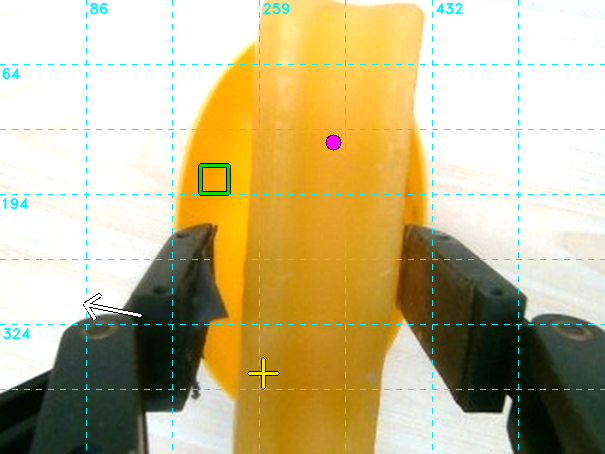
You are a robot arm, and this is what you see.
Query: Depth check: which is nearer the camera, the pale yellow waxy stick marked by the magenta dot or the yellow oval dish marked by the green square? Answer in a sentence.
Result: Checking the pale yellow waxy stick marked by the magenta dot against the yellow oval dish marked by the green square, the one with less depth is the pale yellow waxy stick.
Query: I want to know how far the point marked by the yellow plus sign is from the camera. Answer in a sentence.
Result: The point marked by the yellow plus sign lies at roughly 3.3 inches from the camera.
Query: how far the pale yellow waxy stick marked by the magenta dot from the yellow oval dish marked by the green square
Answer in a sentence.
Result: As the crow flies, the pale yellow waxy stick marked by the magenta dot to the yellow oval dish marked by the green square is 3.1 inches.
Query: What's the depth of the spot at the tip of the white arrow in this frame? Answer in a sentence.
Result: The spot at the tip of the white arrow appears at a camera distance of 7.6 inches.
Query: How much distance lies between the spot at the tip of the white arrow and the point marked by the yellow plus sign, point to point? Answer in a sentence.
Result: The actual distance between the spot at the tip of the white arrow and the point marked by the yellow plus sign is close to 5.8 inches.
